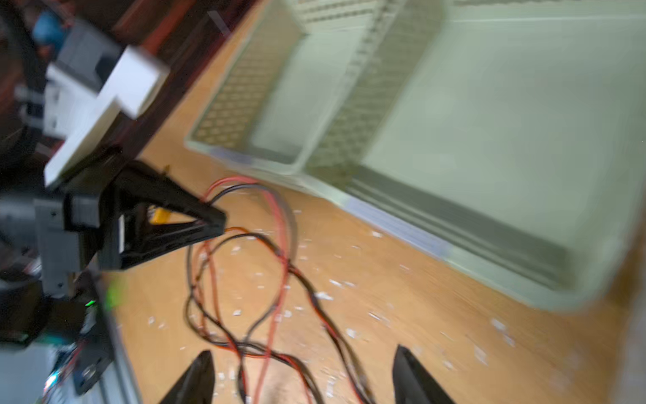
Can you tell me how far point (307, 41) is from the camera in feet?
1.595

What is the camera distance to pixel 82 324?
1.284 ft

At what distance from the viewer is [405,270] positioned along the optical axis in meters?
0.267

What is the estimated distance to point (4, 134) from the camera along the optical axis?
0.481 metres

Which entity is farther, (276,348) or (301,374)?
(276,348)

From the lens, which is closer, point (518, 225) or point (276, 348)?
point (518, 225)

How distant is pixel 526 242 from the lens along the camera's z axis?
23.6cm

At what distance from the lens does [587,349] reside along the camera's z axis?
0.658 ft

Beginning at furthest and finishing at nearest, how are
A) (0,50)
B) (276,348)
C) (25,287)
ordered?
(0,50) → (25,287) → (276,348)

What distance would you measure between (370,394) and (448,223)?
0.499ft

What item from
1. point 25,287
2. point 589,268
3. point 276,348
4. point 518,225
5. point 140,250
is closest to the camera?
point 589,268

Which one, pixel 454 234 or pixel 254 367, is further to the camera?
pixel 254 367

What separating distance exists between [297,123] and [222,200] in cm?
15.6

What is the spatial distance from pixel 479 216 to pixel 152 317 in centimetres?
41.3

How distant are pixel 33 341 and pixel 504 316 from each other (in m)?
0.529

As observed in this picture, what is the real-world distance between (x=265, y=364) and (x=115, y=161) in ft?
0.726

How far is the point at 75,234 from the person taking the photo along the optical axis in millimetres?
148

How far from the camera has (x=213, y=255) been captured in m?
0.375

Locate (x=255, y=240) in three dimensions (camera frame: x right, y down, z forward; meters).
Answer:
(-0.086, 0.046, 0.355)

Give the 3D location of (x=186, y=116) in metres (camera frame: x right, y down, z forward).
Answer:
(-0.285, -0.167, 0.569)

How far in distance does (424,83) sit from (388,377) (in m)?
0.292

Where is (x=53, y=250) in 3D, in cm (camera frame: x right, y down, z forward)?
(-15.3, 2.6, 14.8)

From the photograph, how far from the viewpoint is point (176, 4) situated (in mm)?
599
